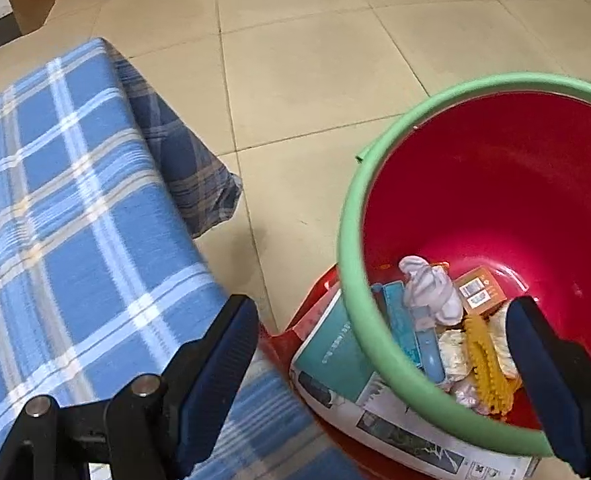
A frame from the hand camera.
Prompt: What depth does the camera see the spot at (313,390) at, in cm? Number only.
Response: 41.1

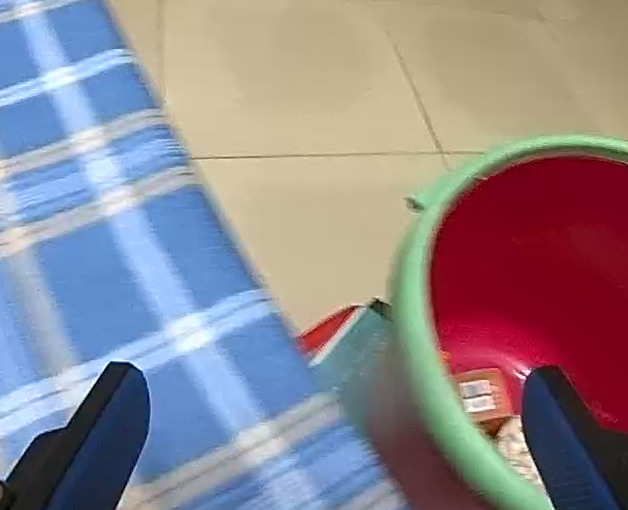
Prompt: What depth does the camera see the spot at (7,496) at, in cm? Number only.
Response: 7.3

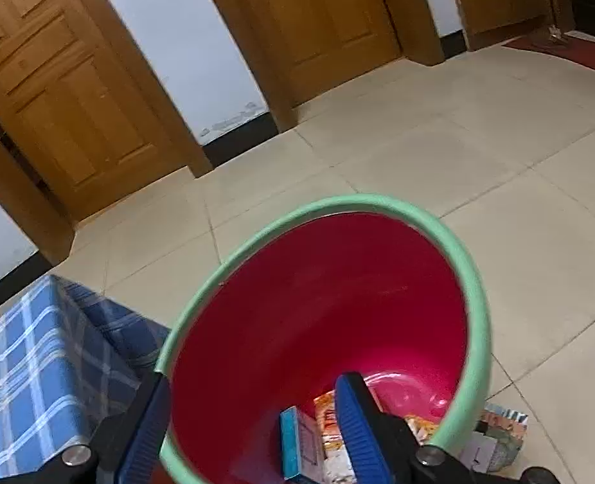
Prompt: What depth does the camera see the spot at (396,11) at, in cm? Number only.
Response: 181.3

